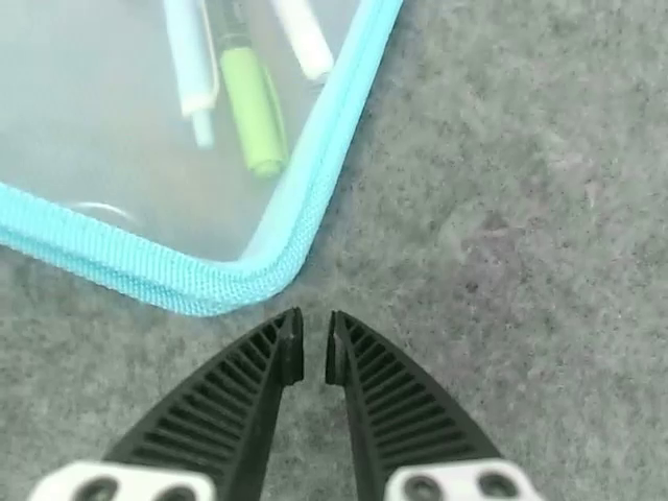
(1) What distance separates the surface at (395,461) from the camera? Round it. Don't use digits.
Solution: eight centimetres
(2) What distance separates the surface at (402,394) from the camera? Round it. Don't use digits.
Solution: ten centimetres
(3) What distance separates the surface at (472,212) from the camera? Round it. Don't use digits.
Solution: seventeen centimetres
(4) What distance separates the surface at (161,73) from the camera? Round it. Don't use digits.
Solution: sixteen centimetres
(5) What distance separates the surface at (65,334) from the camera? Round it. Don't use digits.
Solution: fourteen centimetres
